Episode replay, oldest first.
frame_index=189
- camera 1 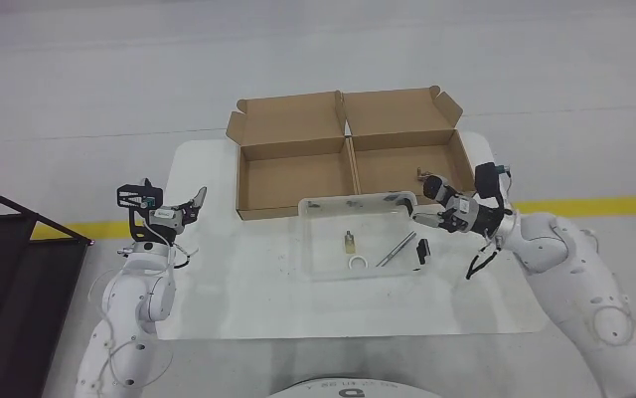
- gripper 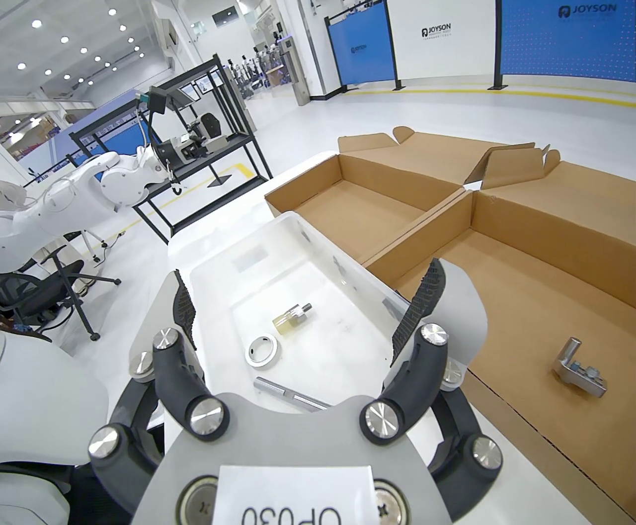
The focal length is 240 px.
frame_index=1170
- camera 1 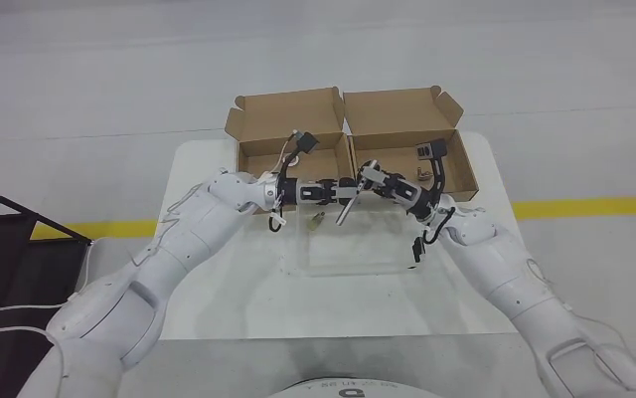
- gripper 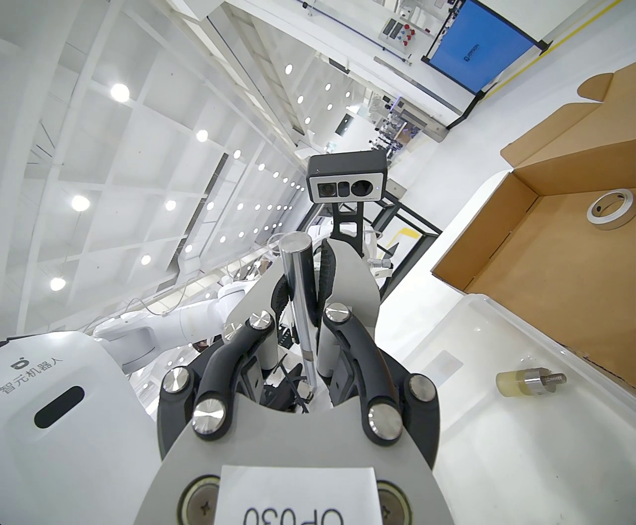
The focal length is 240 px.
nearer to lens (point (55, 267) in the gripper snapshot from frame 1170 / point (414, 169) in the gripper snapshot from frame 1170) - Point (55, 267) in the gripper snapshot from frame 1170.
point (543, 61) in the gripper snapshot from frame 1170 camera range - 200 cm.
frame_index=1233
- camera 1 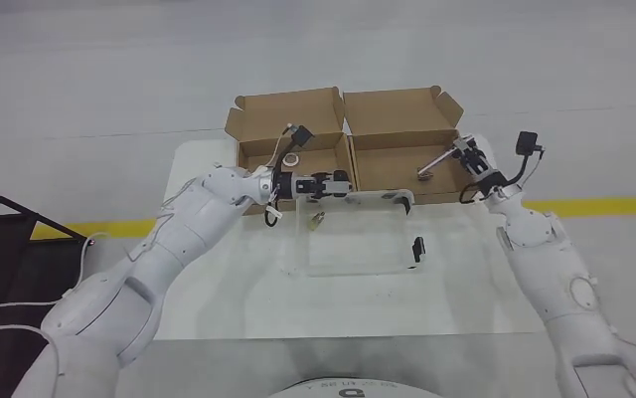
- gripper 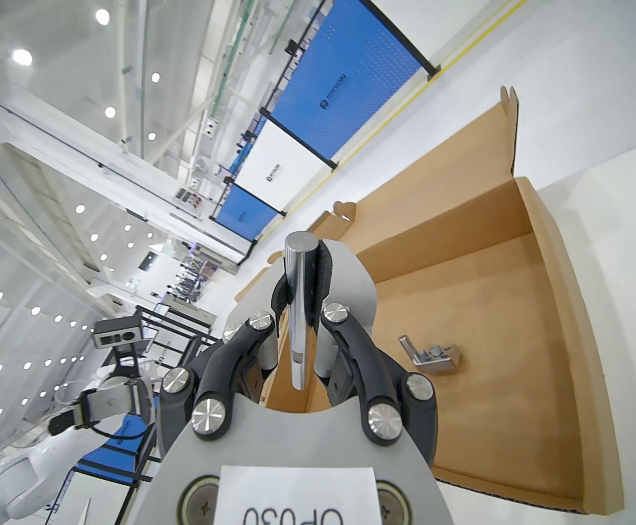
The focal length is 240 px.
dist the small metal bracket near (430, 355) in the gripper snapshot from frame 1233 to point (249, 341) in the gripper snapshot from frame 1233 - 21 cm.
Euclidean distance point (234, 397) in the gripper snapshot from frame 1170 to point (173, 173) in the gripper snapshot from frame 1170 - 456 cm.
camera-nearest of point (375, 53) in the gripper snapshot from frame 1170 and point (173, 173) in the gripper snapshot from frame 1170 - Point (375, 53) in the gripper snapshot from frame 1170.
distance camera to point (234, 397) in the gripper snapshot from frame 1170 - 6 cm.
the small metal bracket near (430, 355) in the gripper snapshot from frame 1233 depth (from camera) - 23 cm.
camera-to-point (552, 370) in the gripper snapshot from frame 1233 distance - 15 cm.
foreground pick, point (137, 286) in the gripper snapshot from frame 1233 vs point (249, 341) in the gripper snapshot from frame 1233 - Point (249, 341) in the gripper snapshot from frame 1233.
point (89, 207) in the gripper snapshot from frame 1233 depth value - 424 cm.
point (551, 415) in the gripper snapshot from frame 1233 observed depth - 14 cm.
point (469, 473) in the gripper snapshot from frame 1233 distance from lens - 16 cm.
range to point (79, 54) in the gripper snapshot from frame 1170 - 219 cm.
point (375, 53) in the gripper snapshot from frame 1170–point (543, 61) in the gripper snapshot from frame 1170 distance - 209 cm.
